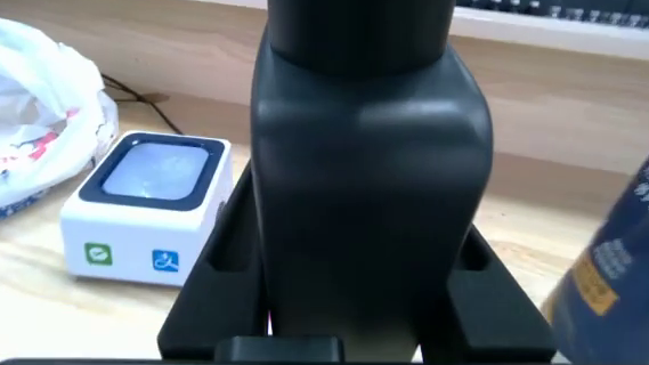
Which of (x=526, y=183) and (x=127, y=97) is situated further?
(x=127, y=97)

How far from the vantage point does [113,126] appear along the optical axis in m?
0.410

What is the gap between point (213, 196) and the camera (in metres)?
0.273

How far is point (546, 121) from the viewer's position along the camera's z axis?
500 millimetres

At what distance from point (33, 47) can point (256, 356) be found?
0.518m

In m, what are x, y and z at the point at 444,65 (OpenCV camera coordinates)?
(0.020, -0.019, 0.062)

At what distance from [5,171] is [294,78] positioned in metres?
0.359

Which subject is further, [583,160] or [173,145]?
[583,160]

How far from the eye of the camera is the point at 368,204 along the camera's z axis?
5.8 cm

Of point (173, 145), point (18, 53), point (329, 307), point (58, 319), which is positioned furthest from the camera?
point (18, 53)

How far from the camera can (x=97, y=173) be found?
0.889ft

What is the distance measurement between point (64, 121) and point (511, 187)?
548 mm

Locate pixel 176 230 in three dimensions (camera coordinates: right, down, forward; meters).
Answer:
(-0.096, 0.031, 0.238)

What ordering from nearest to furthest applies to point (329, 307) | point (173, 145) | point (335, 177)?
point (335, 177), point (329, 307), point (173, 145)

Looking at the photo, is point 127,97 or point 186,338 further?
point 127,97

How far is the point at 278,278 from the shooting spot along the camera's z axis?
71 mm

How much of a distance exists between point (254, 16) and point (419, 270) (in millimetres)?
530

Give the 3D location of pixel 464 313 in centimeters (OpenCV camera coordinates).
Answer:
(2.7, 2.5, 7.4)

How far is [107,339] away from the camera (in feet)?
0.774

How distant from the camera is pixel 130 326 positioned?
0.245 meters

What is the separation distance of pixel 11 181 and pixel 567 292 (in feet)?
1.366

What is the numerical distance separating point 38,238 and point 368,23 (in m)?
0.353

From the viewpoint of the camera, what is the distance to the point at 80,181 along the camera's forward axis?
36.5cm
